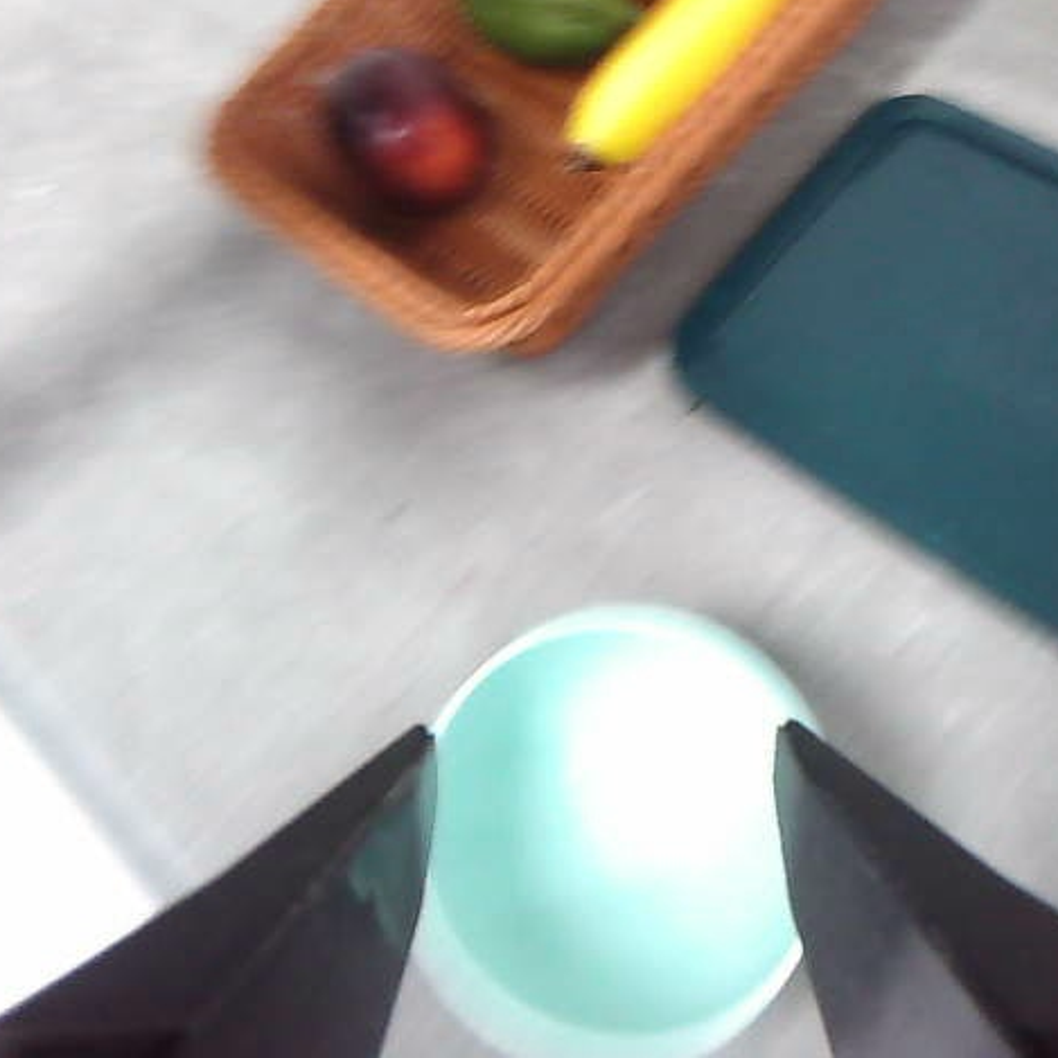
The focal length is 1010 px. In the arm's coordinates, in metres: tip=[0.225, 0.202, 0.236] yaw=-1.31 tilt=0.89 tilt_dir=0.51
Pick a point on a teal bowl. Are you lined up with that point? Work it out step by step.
Teal bowl: pixel (610, 917)
Spot straight below the gripper: (795, 931)
Error right in the image ≈ -0.054 m
Error up in the image ≈ 0.003 m
Image right, in the arm's axes = (cos(yaw), sin(yaw)) = (cos(-1.31), sin(-1.31)) = (0.258, -0.966)
Image up, in the arm's axes = (-sin(yaw), cos(yaw)) = (0.966, 0.258)
Move = error right * image right + error up * image up = -0.054 * (0.258, -0.966) + 0.003 * (0.966, 0.258) = (-0.011, 0.053) m
New position = tip + move = (0.225, 0.202) + (-0.011, 0.053) = (0.214, 0.255) m
Length of the move = sqrt((-0.011)^2 + 0.053^2) = 0.054 m
Lined up (within 0.02 m)? 0.054 >= 0.02, so no
